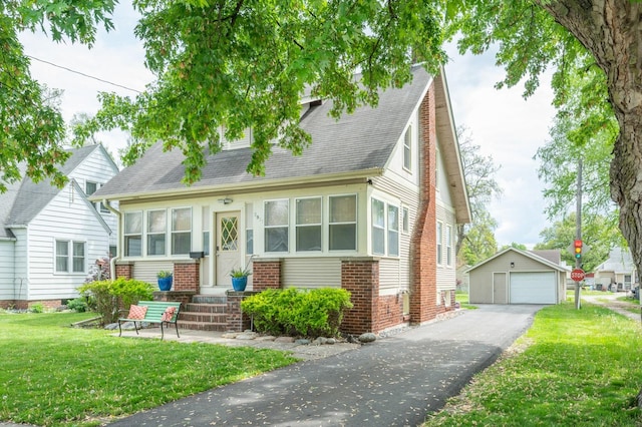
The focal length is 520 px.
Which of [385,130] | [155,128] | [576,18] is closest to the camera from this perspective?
[576,18]

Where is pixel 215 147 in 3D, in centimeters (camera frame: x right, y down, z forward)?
(-202, -125, 986)

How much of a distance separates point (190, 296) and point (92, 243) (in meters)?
10.9

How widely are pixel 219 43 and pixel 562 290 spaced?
31550mm

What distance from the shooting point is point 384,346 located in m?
11.0

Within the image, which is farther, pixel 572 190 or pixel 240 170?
pixel 572 190

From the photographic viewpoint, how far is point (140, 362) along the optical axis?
8.55 m

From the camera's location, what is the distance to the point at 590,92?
39.0ft

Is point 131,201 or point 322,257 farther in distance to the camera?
point 131,201

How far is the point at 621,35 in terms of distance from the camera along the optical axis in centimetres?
488

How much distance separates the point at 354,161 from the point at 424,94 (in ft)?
15.3

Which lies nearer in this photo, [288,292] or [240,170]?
[288,292]

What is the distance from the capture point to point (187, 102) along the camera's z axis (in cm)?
817

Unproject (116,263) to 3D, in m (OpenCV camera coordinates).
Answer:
(-6.47, 1.57, 16.41)

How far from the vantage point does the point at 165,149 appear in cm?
1041

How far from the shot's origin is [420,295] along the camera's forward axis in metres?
15.1

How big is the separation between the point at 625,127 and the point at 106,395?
262 inches

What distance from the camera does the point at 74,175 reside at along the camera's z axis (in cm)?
2384

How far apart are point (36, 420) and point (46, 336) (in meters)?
7.14

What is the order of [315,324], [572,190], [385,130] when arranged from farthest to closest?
[572,190] → [385,130] → [315,324]

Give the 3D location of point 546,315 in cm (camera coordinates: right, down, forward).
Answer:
(872, 394, 2005)

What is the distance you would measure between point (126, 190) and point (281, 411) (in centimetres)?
1186

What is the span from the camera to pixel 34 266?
20641 millimetres
